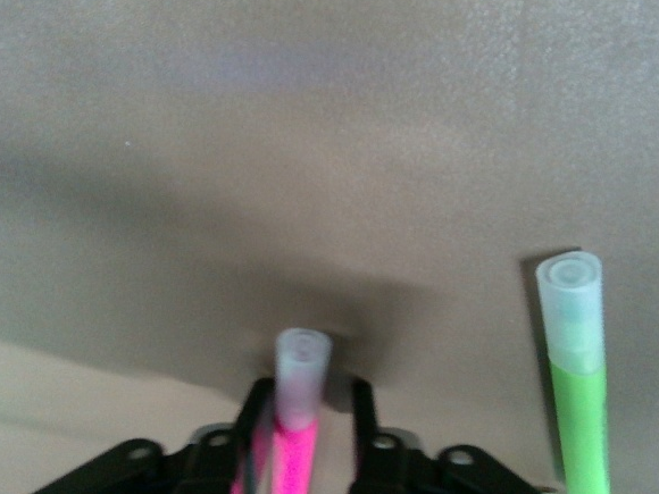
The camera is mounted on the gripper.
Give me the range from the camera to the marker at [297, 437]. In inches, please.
6.1 inches
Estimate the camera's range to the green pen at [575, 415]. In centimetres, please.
14.0 centimetres
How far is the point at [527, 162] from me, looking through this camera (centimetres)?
10.3 centimetres
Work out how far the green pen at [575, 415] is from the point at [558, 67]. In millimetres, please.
110 millimetres
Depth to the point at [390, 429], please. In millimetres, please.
162 millimetres
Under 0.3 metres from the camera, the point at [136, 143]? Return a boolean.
true
